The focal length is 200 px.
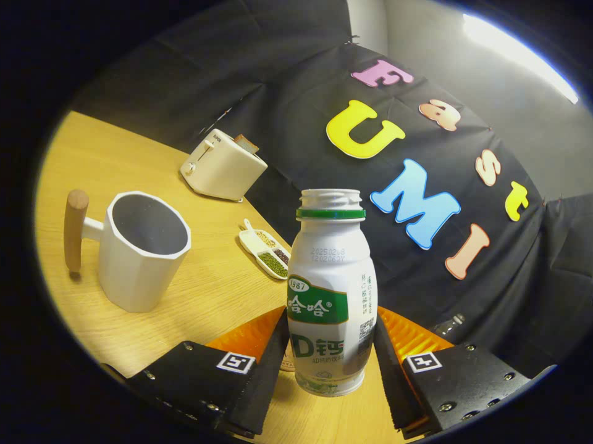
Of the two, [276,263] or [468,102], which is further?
[468,102]

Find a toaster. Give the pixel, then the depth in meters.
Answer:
[222,164], 0.523 meters

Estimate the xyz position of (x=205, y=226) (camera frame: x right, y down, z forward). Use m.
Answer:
(-0.215, 0.009, 0.443)

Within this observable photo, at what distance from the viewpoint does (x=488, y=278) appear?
617 millimetres

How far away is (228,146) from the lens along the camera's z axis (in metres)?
0.497

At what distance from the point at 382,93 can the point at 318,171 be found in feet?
2.092

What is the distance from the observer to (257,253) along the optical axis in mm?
461

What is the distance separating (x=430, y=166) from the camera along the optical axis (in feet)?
2.417

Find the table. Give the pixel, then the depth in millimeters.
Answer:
(210, 296), 260 millimeters

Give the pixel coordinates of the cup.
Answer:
[142, 250]

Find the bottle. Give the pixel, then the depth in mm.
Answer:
[332,290], 98 mm

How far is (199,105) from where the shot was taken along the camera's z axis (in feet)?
2.570

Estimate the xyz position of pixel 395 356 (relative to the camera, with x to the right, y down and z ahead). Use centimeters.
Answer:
(4.4, 7.6, 6.8)

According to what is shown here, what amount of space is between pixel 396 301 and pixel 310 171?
2.480 feet

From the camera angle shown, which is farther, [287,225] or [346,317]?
[287,225]

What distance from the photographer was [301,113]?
87.7 centimetres

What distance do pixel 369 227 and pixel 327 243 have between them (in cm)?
73.4

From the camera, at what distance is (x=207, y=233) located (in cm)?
41.9

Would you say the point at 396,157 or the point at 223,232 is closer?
the point at 223,232

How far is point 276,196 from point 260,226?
0.231m

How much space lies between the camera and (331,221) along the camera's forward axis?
10.2 cm
